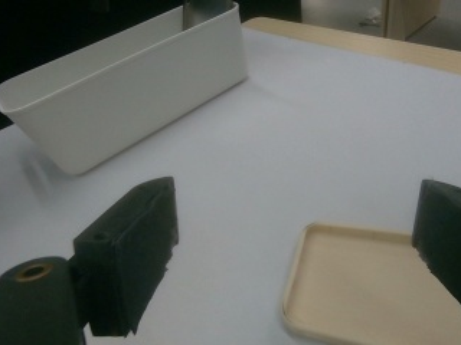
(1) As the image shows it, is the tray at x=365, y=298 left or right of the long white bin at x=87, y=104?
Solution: right
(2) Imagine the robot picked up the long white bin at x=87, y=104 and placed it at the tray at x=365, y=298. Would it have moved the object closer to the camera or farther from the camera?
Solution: closer
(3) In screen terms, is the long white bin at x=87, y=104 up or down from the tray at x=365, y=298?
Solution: up
